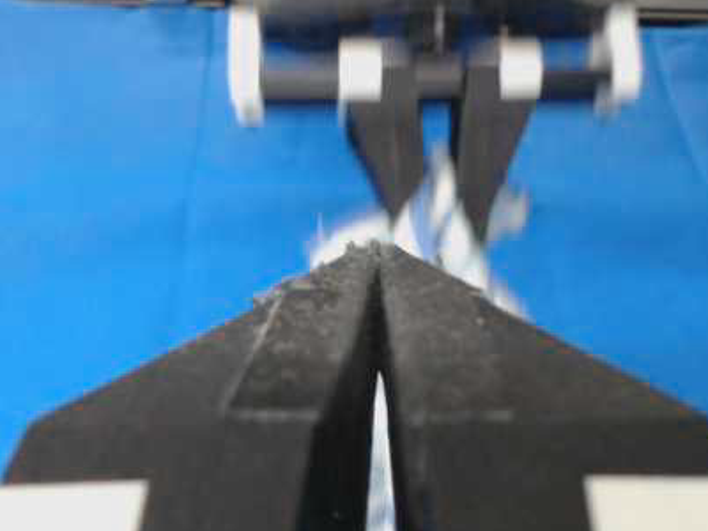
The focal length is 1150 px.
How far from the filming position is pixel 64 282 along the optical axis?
56.7 cm

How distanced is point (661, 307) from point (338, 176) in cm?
19.2

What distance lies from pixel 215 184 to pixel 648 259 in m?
0.236

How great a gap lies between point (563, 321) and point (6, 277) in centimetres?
27.3

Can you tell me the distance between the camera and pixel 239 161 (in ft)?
2.140

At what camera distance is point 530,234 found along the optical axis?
0.607 meters

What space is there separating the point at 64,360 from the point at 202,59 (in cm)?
28.1

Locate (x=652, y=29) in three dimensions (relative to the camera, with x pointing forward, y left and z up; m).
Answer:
(0.794, -0.208, 0.165)

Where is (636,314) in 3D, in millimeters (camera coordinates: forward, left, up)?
(560, -138, -24)

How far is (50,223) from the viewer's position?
0.602m

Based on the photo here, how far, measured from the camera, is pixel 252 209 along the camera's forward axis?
616 mm

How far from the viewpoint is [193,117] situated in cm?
68.6

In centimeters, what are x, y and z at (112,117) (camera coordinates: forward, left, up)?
(68.3, 14.3, 8.8)

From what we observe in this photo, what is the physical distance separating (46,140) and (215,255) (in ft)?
0.481

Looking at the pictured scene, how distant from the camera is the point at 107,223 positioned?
1.979 ft

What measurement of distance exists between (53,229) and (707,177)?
1.193 feet

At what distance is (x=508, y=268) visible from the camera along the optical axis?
58.6 cm

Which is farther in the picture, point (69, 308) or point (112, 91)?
point (112, 91)

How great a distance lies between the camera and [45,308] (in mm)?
552
